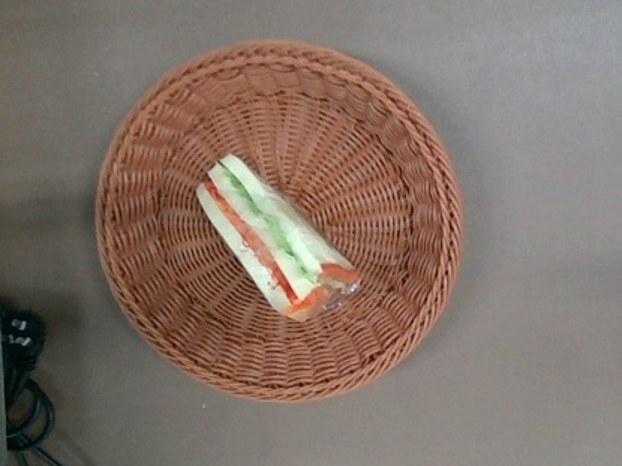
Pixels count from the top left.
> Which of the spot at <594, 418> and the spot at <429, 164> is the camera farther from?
The spot at <594, 418>
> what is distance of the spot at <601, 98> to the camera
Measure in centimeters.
48.1cm
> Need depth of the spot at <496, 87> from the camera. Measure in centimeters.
48.7cm
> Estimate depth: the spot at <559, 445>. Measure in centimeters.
54.8cm
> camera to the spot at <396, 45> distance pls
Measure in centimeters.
48.7cm
